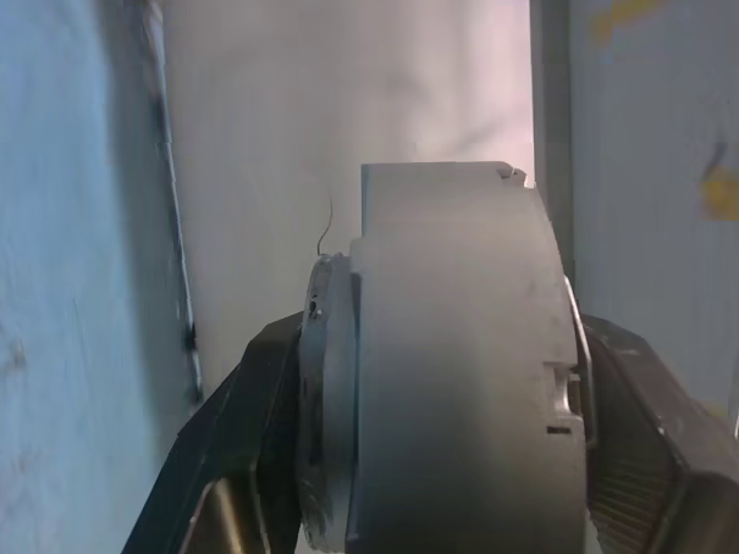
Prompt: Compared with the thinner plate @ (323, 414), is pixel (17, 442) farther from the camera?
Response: yes

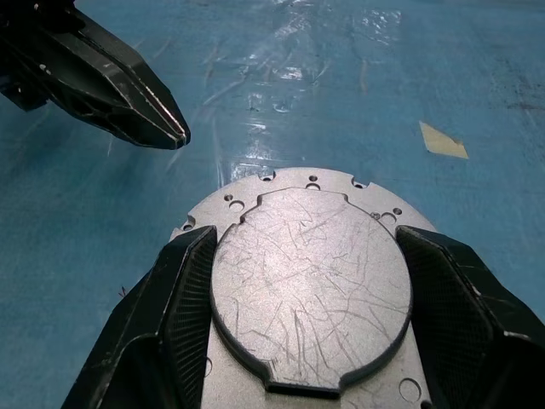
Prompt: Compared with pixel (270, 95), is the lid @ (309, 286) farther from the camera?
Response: no

